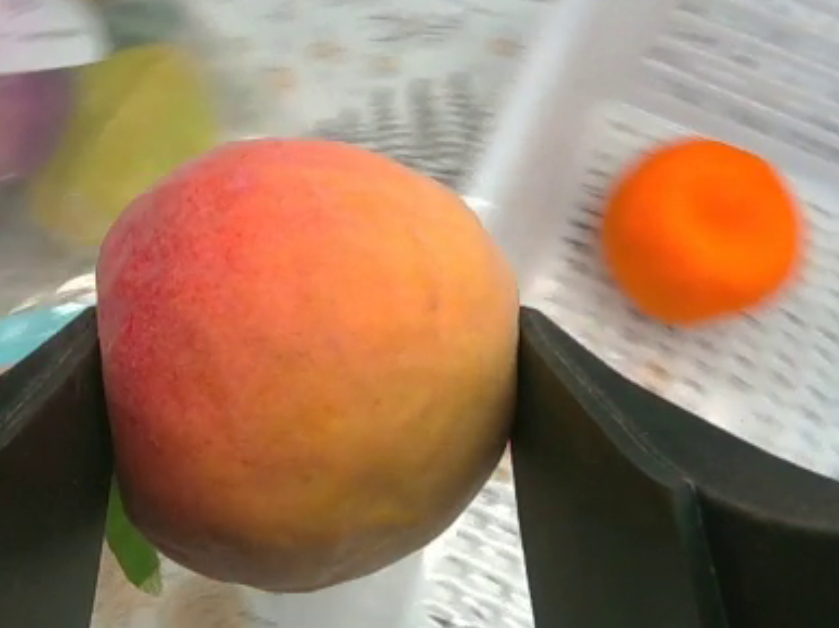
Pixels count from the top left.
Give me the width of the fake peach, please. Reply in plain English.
For the fake peach, the width is 5.8 centimeters.
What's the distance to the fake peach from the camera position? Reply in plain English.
The scene depth at the fake peach is 10.7 centimeters.
